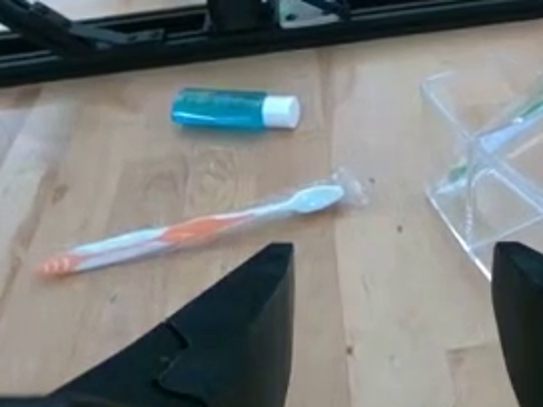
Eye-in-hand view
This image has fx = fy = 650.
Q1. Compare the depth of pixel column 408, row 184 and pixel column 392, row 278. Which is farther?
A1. Pixel column 408, row 184

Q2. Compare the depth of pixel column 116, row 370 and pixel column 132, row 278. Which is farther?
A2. Pixel column 132, row 278

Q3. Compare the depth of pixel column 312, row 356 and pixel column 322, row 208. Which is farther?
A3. Pixel column 322, row 208

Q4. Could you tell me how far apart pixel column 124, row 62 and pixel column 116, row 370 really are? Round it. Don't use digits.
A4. Fifty-one centimetres

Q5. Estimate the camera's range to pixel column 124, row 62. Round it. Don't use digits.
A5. Fifty-five centimetres

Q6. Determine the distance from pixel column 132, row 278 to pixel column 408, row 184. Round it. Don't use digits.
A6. Seventeen centimetres

